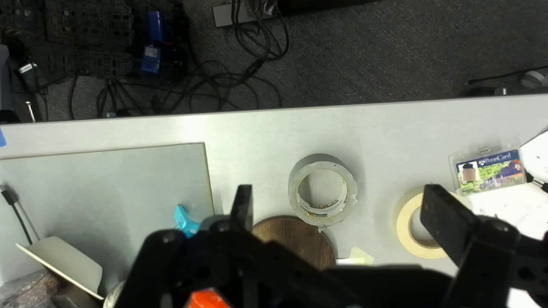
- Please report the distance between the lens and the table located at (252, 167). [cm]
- 52.2 centimeters.
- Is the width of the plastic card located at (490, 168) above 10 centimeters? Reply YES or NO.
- NO.
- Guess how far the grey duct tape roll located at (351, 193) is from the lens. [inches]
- 18.5 inches.
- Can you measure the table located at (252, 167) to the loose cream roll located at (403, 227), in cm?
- 26.2 centimeters.
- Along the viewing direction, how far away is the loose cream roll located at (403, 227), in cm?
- 50.2 centimeters.
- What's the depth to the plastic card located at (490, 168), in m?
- 0.486 meters.
